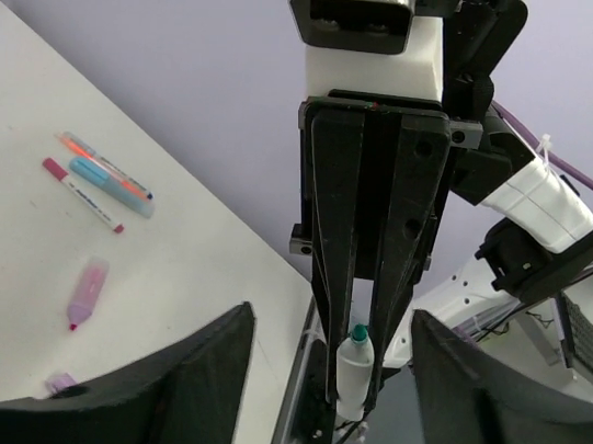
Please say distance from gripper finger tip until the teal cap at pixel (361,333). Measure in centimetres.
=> about 3.3cm
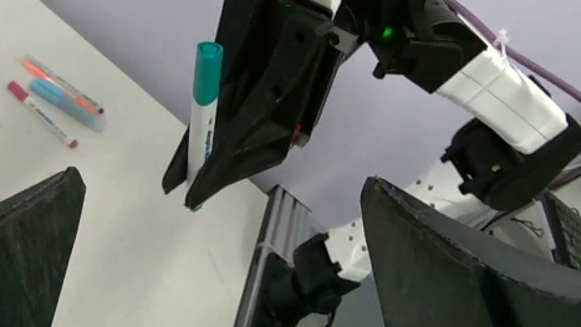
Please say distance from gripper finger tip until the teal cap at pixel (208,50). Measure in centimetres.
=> about 8.7cm
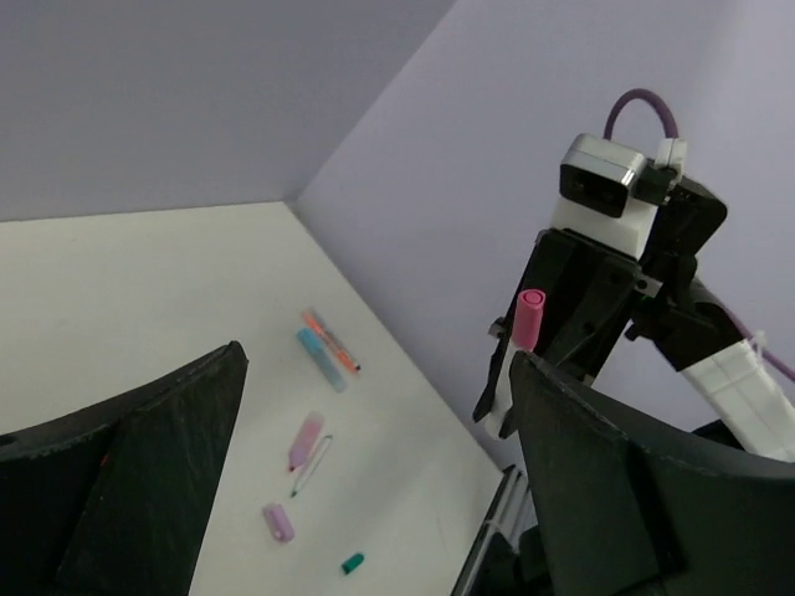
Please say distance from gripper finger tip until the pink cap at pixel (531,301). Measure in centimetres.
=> about 10.3cm
